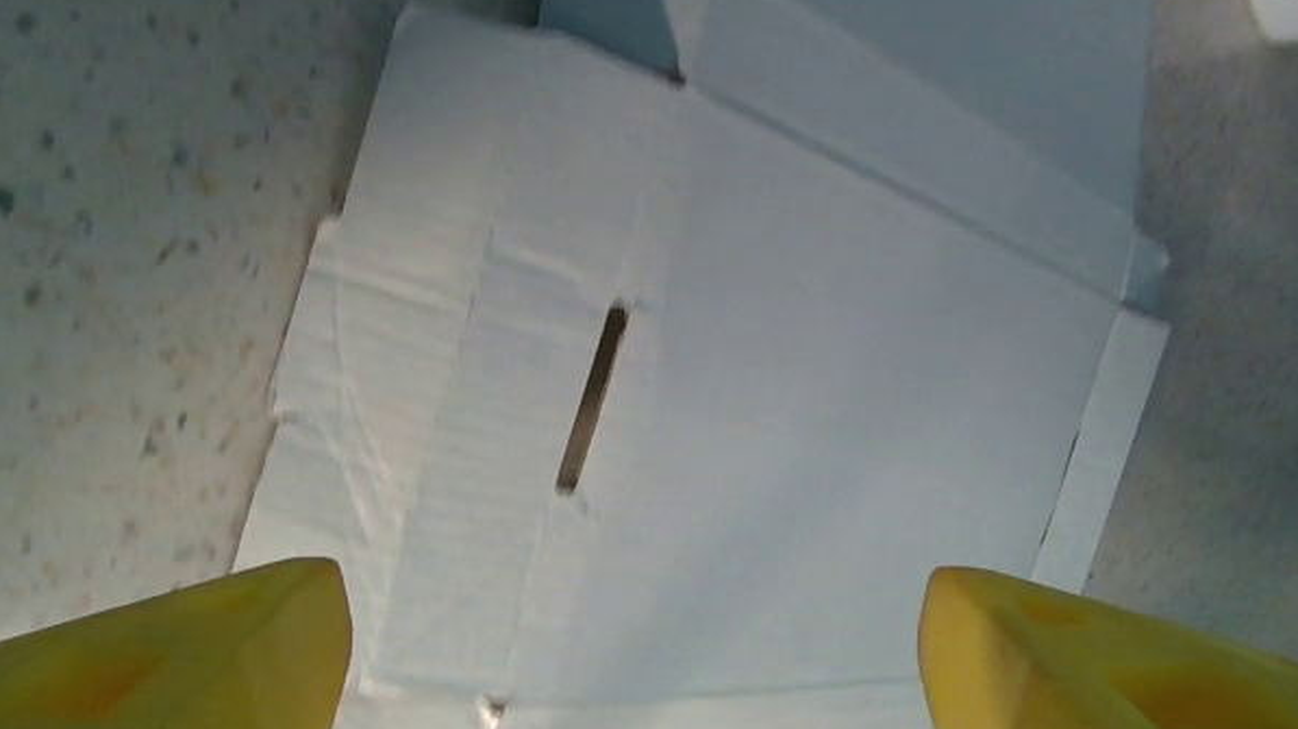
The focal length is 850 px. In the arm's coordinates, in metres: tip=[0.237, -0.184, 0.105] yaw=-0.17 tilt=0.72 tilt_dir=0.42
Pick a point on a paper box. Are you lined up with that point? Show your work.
Paper box: pixel (855, 386)
Where the gripper would land if lowered vertically: (375, 444)
Error right in the picture ≈ 0.114 m
Error up in the picture ≈ 0.001 m
Picture right, in the arm's axes = (cos(yaw), sin(yaw)) = (cos(-0.17), sin(-0.17)) = (0.986, -0.169)
Picture up, in the arm's axes = (-sin(yaw), cos(yaw)) = (0.169, 0.986)
Move = error right · picture right + error up · picture up = 0.114 · (0.986, -0.169) + 0.001 · (0.169, 0.986) = (0.113, -0.018) m
Goal = tip + move = (0.237, -0.184) + (0.113, -0.018) = (0.350, -0.202) m
Length of the move = √(0.113² + (-0.018)²) = 0.114 m
Lined up (within 0.02 m)? 0.114 ≥ 0.02, so no
